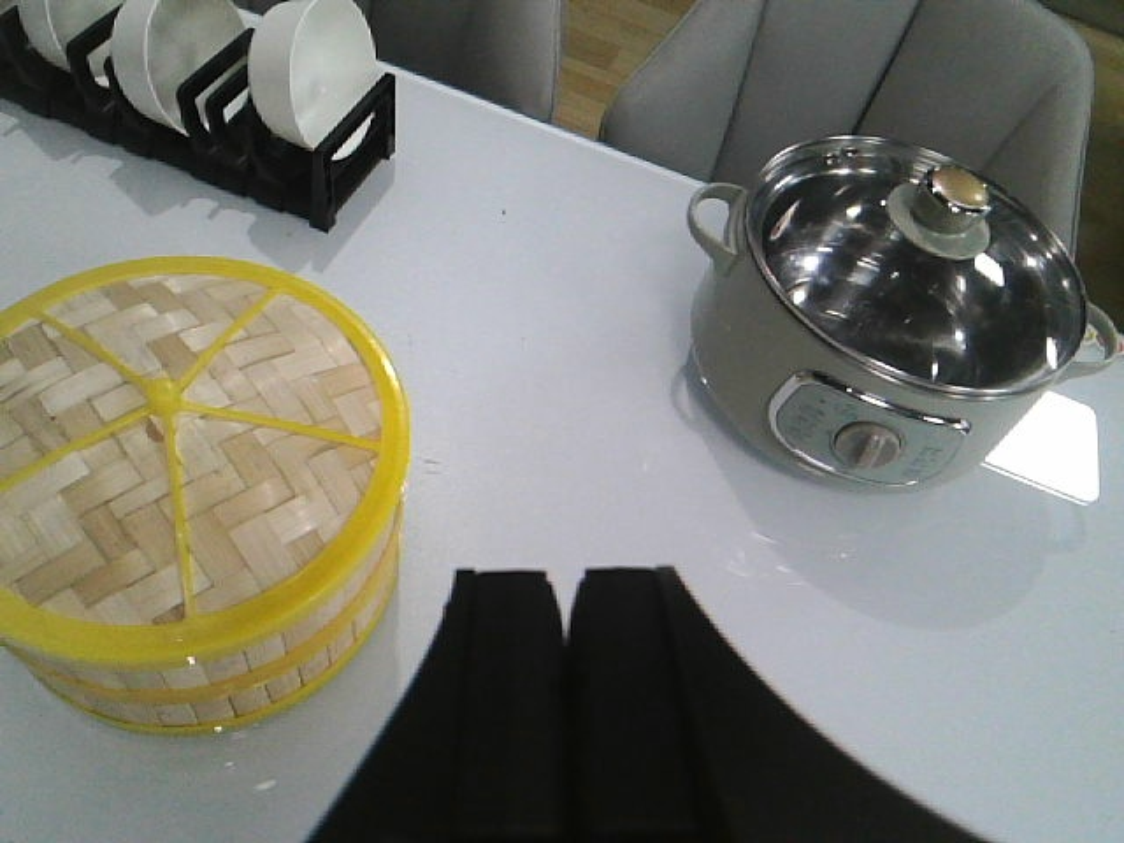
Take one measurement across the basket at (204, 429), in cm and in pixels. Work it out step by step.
Real span ≈ 24.9 cm
Edge pixels: (204, 259), (204, 729)
Span in the image = 729 − 259 = 470 px
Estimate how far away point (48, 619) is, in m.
0.36
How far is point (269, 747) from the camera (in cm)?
47.4
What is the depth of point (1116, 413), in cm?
74.7
